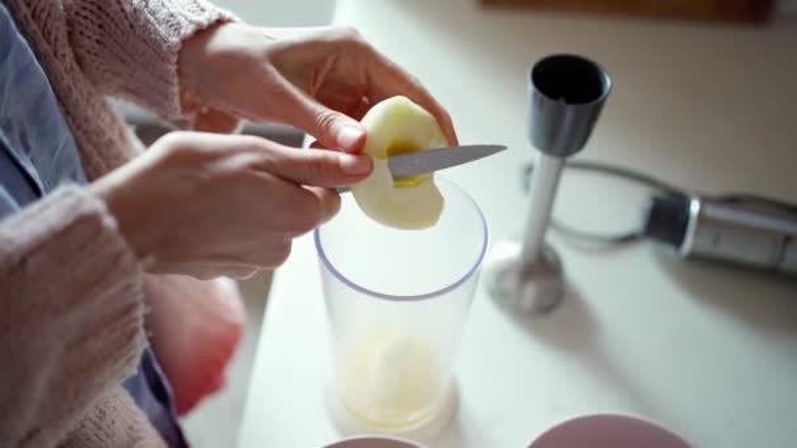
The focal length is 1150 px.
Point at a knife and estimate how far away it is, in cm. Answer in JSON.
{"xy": [437, 159], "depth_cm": 59.2}
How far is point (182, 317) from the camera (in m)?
0.827
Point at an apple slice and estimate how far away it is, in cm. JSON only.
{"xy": [395, 140], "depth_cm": 60.9}
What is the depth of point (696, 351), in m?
0.734
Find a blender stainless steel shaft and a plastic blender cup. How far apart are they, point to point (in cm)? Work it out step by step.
Blender stainless steel shaft: pixel (555, 142), depth ~ 65.9 cm
Plastic blender cup: pixel (399, 315), depth ~ 65.0 cm
Difference across the image ~ 13.3 cm
Depth difference = 65.9 - 65.0 = 0.9 cm
Straight-line distance = sqrt(difference across the image**2 + depth difference**2) = sqrt(13.3**2 + 0.9**2) = 13.3 cm
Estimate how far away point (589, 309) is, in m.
0.755
